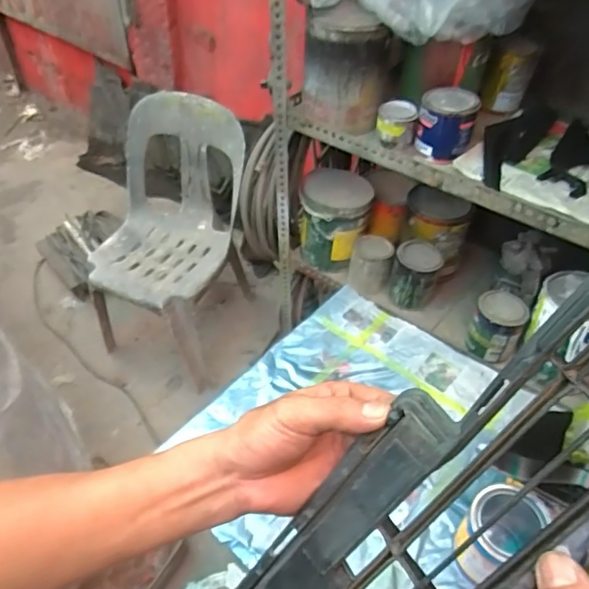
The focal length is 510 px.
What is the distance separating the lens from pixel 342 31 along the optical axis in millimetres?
862

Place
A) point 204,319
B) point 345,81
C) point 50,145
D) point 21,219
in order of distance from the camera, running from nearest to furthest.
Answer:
point 345,81
point 204,319
point 21,219
point 50,145

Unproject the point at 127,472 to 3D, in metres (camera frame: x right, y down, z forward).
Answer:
(-0.115, 0.123, 0.356)

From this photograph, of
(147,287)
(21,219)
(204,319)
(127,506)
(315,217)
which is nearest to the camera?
(127,506)

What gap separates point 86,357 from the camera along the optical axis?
1.749 m

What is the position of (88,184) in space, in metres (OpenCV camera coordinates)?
(-0.901, -0.481, 2.278)

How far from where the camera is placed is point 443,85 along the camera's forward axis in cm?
95.9

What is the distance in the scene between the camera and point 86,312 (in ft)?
6.035

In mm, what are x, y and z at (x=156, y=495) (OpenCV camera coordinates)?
(-92, 135, 344)

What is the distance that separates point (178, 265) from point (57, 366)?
0.569 metres

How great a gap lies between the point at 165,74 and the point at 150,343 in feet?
3.321

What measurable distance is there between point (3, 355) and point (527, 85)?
47.58 inches

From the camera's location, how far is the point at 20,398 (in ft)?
3.317

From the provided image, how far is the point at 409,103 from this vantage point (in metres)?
0.944

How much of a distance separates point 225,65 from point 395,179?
89.8 centimetres

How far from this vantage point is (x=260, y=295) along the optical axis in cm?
190.3

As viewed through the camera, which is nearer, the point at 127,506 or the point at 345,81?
the point at 127,506

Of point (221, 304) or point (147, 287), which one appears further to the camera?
point (221, 304)

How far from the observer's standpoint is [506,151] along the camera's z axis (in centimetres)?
95.9

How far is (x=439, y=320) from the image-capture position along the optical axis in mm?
1193

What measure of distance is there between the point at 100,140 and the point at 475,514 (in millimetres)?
2368

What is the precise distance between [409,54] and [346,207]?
0.334 m

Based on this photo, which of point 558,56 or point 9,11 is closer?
point 558,56
